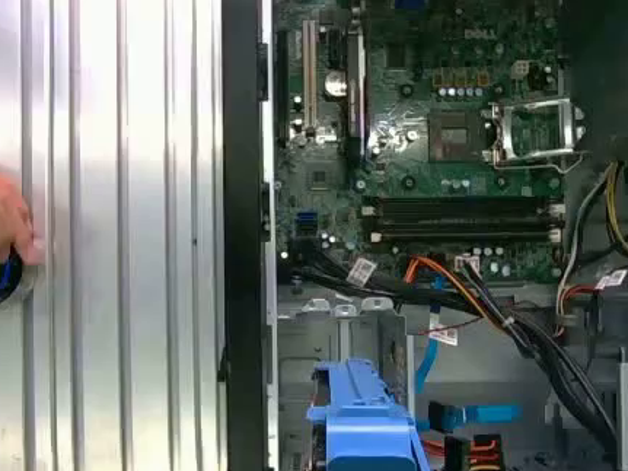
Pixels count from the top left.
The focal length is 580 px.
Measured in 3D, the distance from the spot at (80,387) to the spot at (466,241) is 13.3 in.
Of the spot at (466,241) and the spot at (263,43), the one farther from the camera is the spot at (466,241).
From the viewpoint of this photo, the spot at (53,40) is 19.7 in away.
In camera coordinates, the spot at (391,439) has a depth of 4.6 in.
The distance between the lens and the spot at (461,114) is 18.7 in.
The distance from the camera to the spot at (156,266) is 19.0 in.
